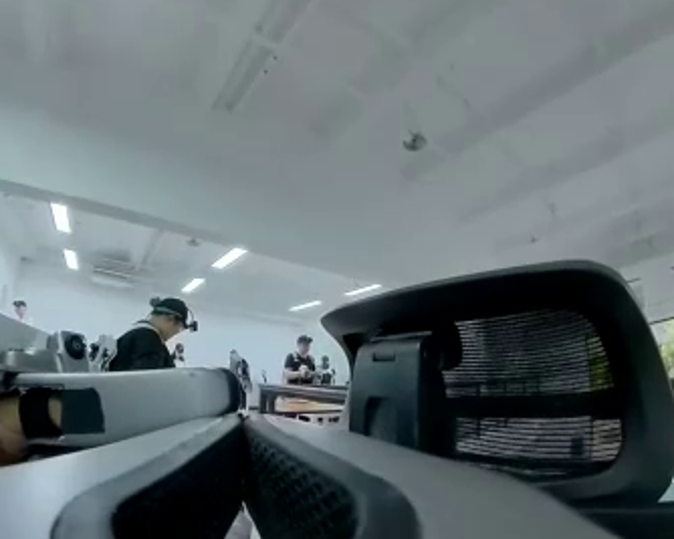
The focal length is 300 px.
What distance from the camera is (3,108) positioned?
4.605 ft

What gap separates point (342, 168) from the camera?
13.609 feet

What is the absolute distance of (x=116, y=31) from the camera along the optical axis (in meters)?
1.81

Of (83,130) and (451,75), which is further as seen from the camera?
(451,75)

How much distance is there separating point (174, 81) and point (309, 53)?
56.35 inches

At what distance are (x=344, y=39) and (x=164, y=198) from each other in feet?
7.75

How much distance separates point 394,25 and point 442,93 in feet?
3.49

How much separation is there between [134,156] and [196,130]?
2.570 ft

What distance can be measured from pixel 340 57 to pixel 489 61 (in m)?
1.70

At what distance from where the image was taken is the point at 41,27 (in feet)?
4.59

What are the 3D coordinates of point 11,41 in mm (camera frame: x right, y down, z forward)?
(-2859, -2240, 1331)

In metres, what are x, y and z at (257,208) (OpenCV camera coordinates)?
(-0.823, -0.647, 3.107)

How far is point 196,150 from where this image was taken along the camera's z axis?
2.72 meters

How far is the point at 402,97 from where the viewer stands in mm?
3358

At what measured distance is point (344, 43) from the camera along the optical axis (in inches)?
105.33

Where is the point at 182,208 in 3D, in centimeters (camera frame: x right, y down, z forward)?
(-140.1, -57.0, 251.9)

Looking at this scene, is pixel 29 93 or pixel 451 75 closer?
pixel 29 93

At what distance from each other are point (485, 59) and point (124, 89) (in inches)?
153.04

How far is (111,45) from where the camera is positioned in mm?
1914

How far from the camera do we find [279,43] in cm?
237.9
